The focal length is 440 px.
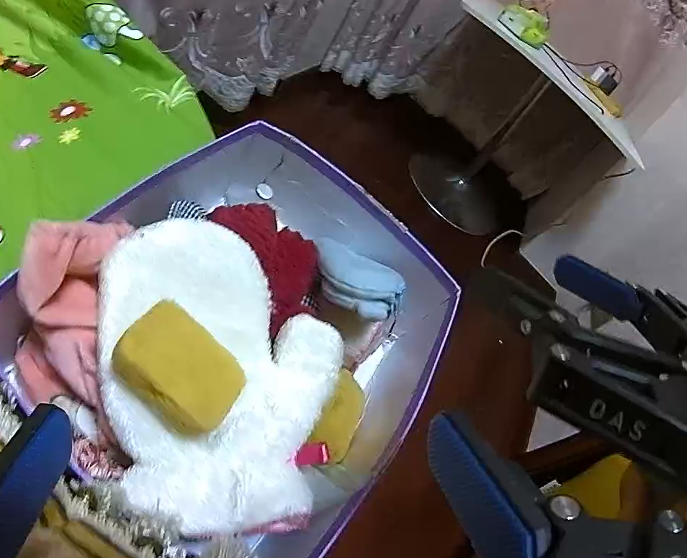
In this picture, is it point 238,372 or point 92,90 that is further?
point 92,90

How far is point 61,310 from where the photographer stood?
0.720 ft

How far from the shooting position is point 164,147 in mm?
321

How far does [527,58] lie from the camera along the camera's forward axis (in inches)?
41.12

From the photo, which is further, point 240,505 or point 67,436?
point 240,505

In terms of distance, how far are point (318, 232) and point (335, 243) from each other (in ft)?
0.154

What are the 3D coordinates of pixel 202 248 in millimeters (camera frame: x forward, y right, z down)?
(279, -91, -20)

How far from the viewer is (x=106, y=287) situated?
23.5cm

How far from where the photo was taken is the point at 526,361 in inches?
55.69

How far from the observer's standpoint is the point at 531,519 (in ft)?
0.237

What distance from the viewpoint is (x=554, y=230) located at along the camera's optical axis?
4.940 feet

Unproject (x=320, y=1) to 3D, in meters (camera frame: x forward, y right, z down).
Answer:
(1.190, -0.031, -0.856)

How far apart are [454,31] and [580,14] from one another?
0.536 meters

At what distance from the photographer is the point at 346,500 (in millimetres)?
251

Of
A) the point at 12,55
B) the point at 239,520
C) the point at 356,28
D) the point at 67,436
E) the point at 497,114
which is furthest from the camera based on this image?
the point at 497,114

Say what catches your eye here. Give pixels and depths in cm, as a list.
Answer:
- purple box (436, 339): 36.1 cm
- white fluffy mitt (190, 270): 26.9 cm

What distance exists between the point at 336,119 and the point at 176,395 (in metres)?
1.558

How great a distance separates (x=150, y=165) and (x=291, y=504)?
0.836 ft
